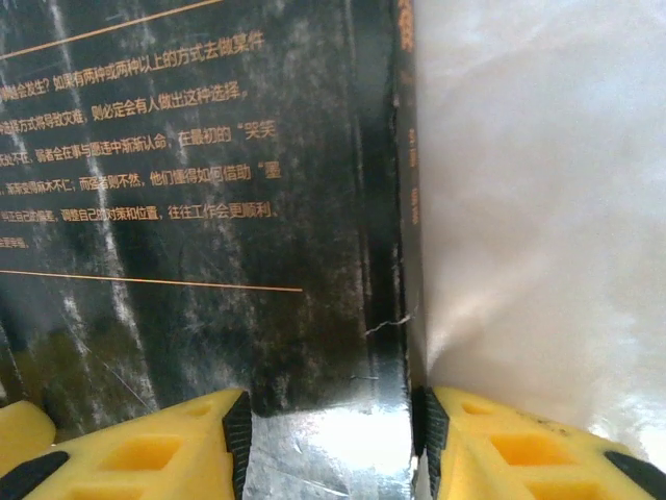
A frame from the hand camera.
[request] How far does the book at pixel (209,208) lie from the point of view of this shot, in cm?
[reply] Its depth is about 9.4 cm.
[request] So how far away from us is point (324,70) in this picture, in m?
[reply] Roughly 0.077 m from the viewpoint.
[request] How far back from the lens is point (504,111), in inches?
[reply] 2.8 in, roughly.
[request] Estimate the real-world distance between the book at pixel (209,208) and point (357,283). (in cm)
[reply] I'd say 3.9 cm.
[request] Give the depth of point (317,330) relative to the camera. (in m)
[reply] Point (317,330) sits about 0.092 m away.
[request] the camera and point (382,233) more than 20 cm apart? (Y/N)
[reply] N.
